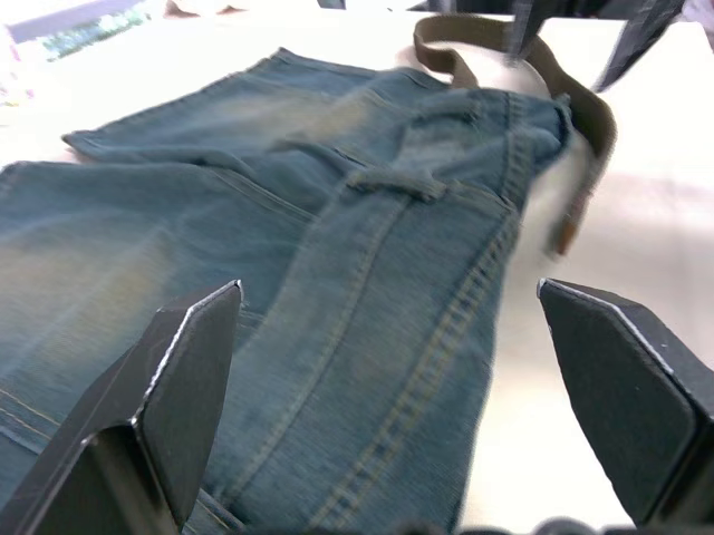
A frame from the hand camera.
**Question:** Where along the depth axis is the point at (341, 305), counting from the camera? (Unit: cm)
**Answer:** roughly 21.9 cm

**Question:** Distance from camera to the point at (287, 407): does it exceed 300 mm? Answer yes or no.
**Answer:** no

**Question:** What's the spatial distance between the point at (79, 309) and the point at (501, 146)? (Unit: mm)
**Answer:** roughly 265 mm

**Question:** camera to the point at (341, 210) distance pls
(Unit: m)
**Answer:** roughly 0.257 m

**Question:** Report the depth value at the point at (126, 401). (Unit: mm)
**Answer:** roughly 61 mm

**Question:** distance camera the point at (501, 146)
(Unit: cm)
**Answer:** roughly 27.4 cm

